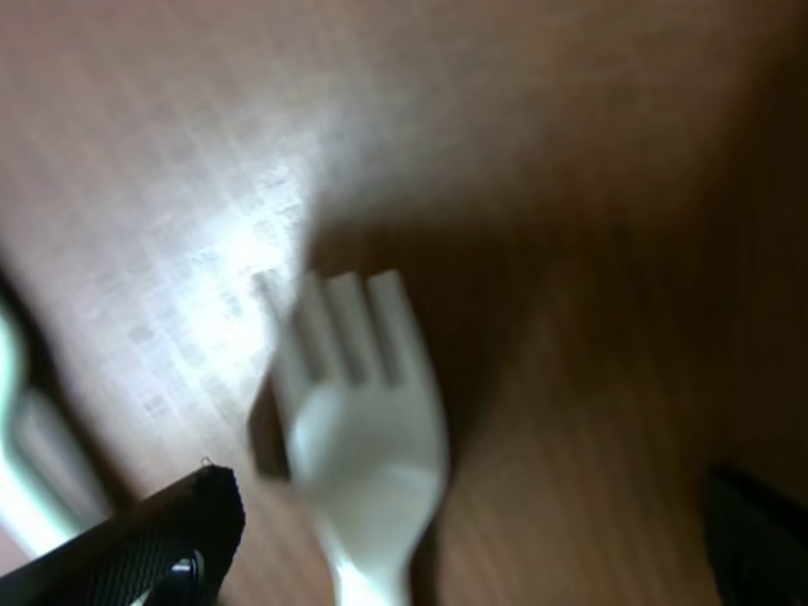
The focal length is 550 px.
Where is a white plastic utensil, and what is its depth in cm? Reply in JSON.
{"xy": [354, 379], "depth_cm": 8.8}
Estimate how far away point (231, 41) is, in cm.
7.3
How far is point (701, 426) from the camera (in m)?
0.090
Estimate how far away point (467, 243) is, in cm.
8.1
